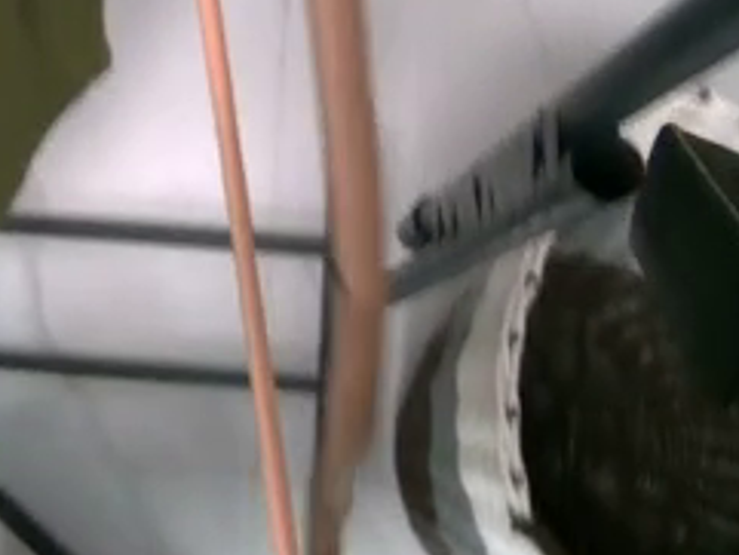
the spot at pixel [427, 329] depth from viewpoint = 42 inches
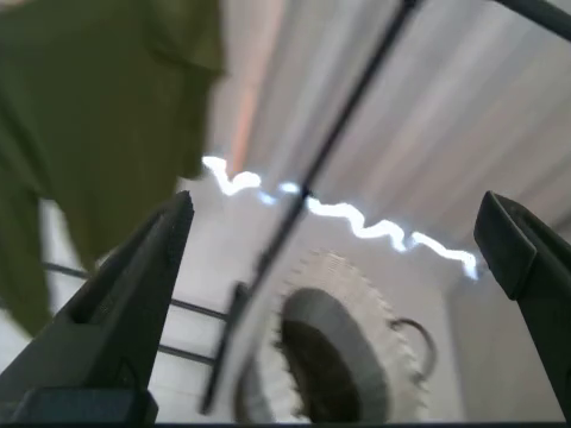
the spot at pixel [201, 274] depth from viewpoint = 51 inches
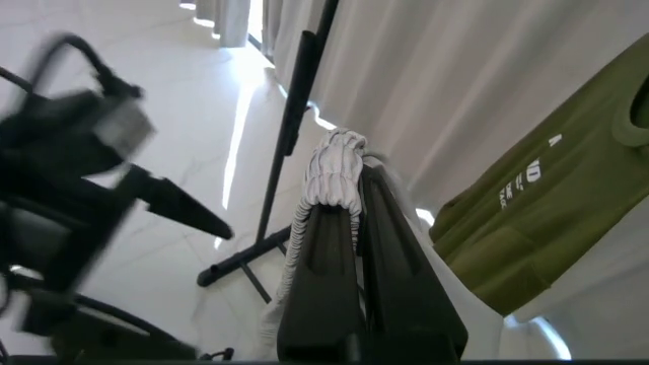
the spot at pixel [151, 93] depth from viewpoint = 57 inches
